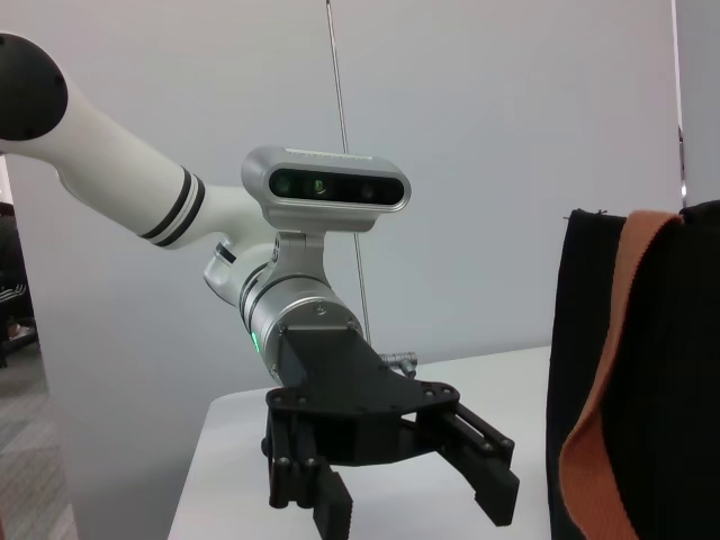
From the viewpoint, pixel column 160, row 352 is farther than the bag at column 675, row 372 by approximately 22 in.
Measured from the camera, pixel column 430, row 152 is 33 in away.
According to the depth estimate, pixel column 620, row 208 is 34 in from the camera.
